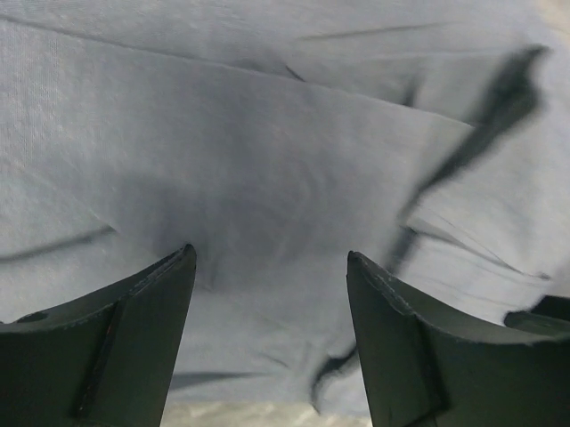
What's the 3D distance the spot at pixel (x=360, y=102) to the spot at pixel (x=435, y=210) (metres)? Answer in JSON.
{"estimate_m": 0.084}
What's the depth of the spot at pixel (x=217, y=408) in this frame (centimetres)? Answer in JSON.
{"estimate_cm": 23.4}
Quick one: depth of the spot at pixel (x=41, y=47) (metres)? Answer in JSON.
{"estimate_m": 0.114}
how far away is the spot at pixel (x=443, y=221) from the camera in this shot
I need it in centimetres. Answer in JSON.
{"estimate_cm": 20.5}
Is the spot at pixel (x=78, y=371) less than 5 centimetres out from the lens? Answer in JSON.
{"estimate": false}
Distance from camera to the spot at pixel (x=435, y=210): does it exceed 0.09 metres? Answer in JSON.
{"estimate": true}
